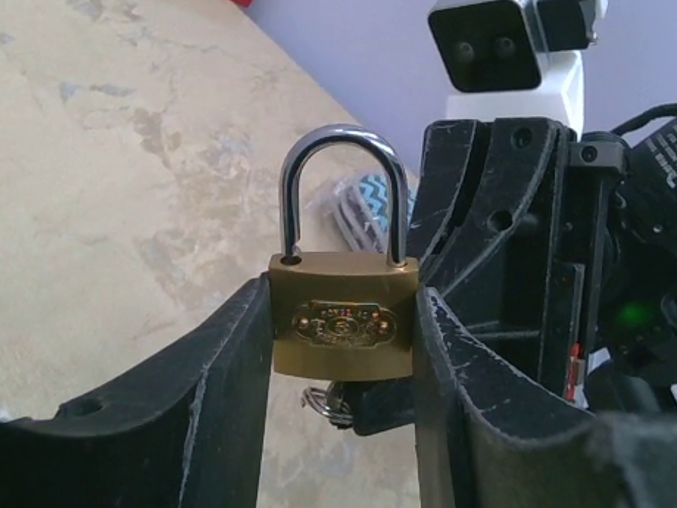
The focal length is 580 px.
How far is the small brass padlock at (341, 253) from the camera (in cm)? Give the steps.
Real span ≈ 3.0 cm
Edge pixels: (283, 253), (403, 253)
Span in the image = 403 − 283 = 120 px
Depth = focal length × real span ÷ span in the image = 580 × 3.0 ÷ 120 = 14.5 cm
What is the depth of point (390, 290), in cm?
13.8
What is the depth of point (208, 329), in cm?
11.3
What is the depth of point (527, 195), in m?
0.192
